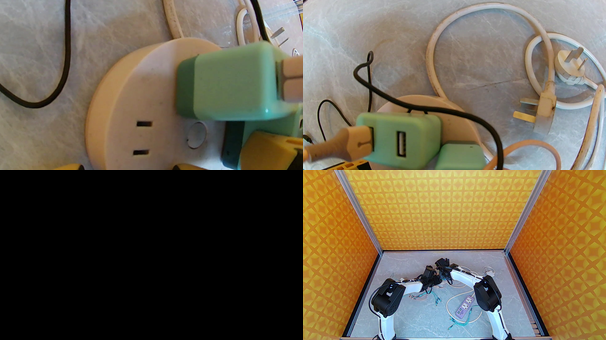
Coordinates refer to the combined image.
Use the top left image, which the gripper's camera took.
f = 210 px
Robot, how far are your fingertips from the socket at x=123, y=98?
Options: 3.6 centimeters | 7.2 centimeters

3.6 centimeters

